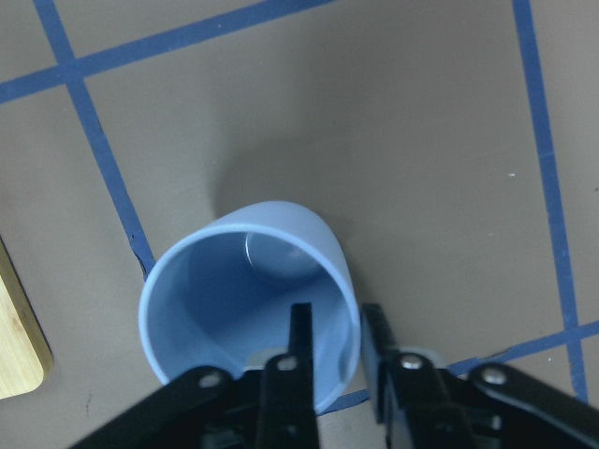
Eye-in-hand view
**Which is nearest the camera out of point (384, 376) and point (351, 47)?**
point (384, 376)

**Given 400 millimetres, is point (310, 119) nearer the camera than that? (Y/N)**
Y

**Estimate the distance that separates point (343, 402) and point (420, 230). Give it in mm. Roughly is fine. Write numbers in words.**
one hundred eleven millimetres

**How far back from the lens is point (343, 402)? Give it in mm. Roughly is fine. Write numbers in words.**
two hundred fifty-seven millimetres

